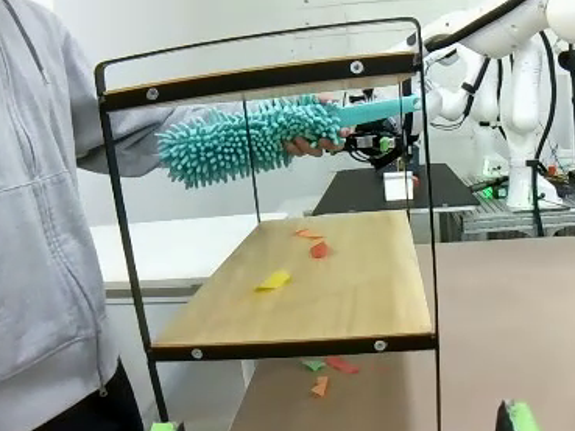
which one closer to camera, point (532, 109) or point (190, 344)? Point (190, 344).
Please compute the straight-line distance between point (190, 344) and point (141, 204). 219.5 centimetres.
From where this photo was taken, how far away is point (317, 255)? 55.9 centimetres.
distance camera point (352, 367) 65.7 centimetres.
How far is point (3, 10) from where the picture was taken? 55.9 centimetres.
Does point (63, 213) lie farther from the camera than point (141, 204)? No.
